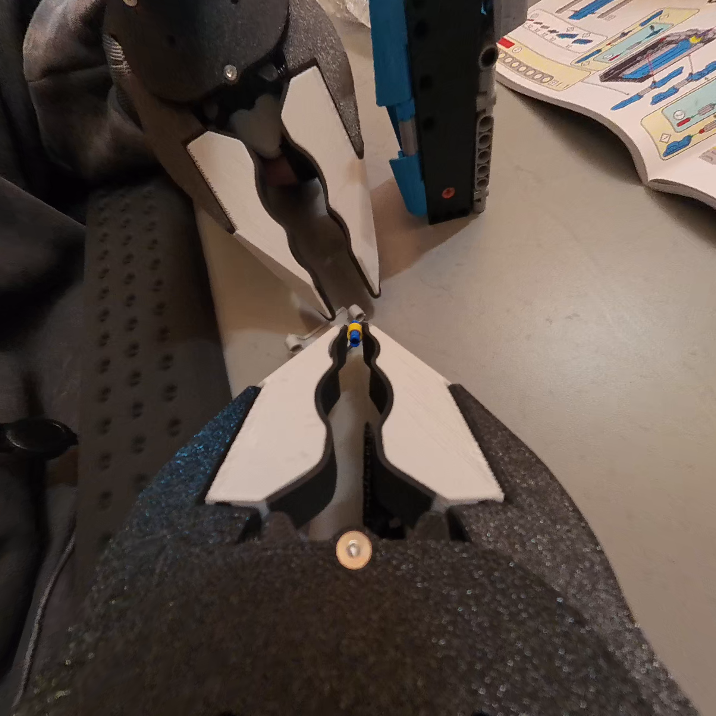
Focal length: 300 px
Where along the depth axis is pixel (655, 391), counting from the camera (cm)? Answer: 13 centimeters.
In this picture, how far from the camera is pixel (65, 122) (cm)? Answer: 24 centimeters.
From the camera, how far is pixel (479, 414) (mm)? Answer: 84 millimeters.
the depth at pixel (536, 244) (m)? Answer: 0.17 meters.
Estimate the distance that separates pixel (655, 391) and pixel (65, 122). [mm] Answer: 428 millimeters.
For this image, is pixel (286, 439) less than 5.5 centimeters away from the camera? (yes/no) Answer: No.
